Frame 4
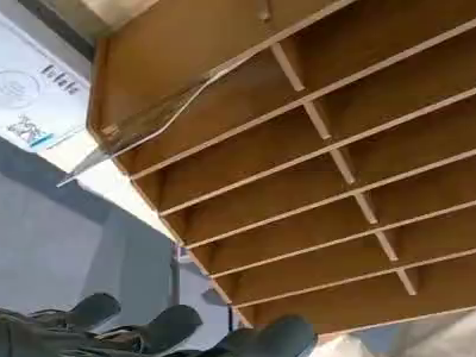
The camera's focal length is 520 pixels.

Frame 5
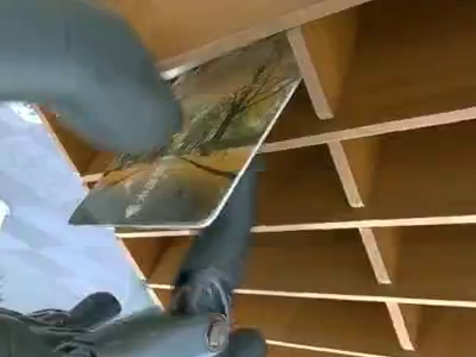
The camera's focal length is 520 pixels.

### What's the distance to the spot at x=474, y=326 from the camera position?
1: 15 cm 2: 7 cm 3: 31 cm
1: 15 cm

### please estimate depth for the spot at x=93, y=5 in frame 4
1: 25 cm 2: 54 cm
1: 25 cm

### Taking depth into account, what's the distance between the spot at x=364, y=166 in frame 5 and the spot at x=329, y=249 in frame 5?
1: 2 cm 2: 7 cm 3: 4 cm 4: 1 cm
3: 4 cm

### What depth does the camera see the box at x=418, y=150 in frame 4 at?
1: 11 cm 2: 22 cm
2: 22 cm

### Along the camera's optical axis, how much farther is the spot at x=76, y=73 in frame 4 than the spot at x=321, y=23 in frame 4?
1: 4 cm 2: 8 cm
1: 4 cm

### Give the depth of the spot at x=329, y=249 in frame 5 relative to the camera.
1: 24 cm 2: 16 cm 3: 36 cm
2: 16 cm

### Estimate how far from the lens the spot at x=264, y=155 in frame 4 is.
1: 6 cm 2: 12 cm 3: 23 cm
3: 23 cm

